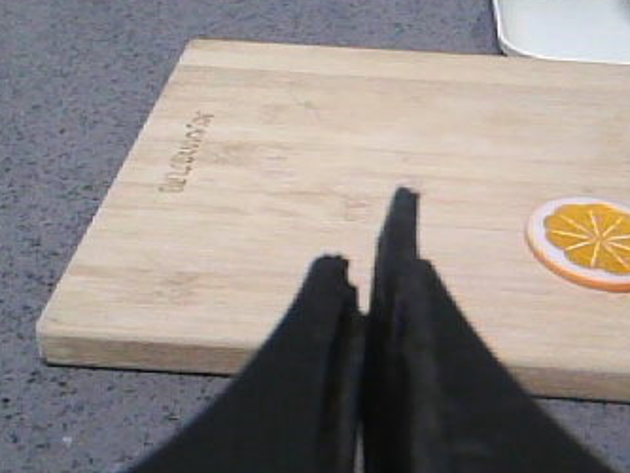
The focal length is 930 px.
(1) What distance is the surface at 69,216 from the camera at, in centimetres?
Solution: 41.3
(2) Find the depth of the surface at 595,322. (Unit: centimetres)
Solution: 33.4
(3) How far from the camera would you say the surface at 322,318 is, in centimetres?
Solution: 10.5
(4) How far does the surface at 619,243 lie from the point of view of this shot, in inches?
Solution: 14.4
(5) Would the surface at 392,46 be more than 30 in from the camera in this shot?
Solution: nope
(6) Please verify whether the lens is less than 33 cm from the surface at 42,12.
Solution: nope
